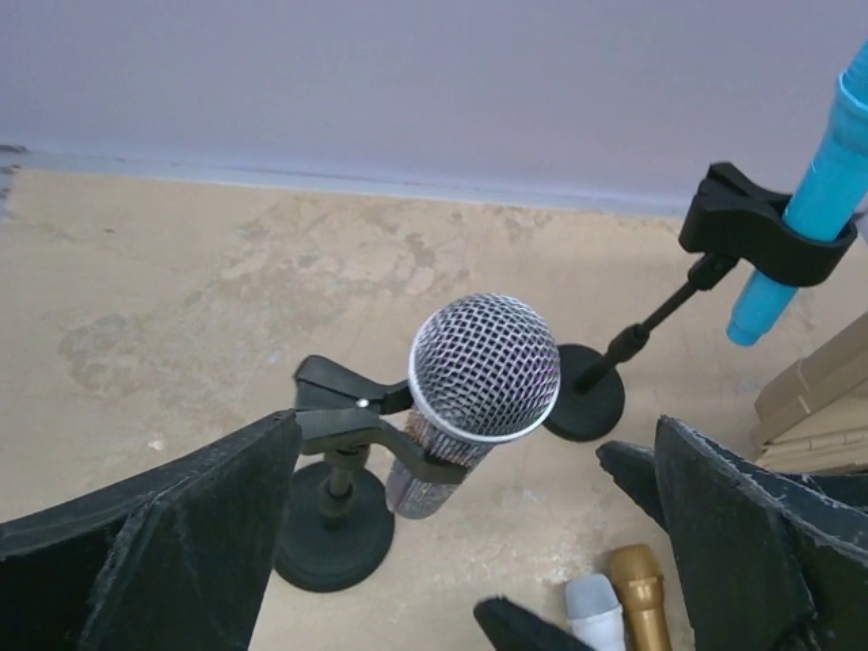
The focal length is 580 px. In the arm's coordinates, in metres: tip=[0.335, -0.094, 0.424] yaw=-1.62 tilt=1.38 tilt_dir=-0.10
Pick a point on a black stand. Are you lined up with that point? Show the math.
Black stand: at (332, 529)
Where the gripper would land, going straight down: (369, 595)
Offset right in the picture ≈ -0.037 m
Offset up in the picture ≈ 0.049 m
Picture right, in the arm's axes = (cos(yaw), sin(yaw)) = (cos(-1.62), sin(-1.62)) = (-0.049, -0.999)
Picture up, in the arm's axes = (-sin(yaw), cos(yaw)) = (0.999, -0.049)
Move = offset right × picture right + offset up × picture up = -0.037 × (-0.049, -0.999) + 0.049 × (0.999, -0.049) = (0.051, 0.035) m
Target = tip + move = (0.335, -0.094) + (0.051, 0.035) = (0.386, -0.059) m
Distance to move = √(0.051² + 0.035²) = 0.062 m
Lined up (within 0.02 m)? 0.062 ≥ 0.02, so no
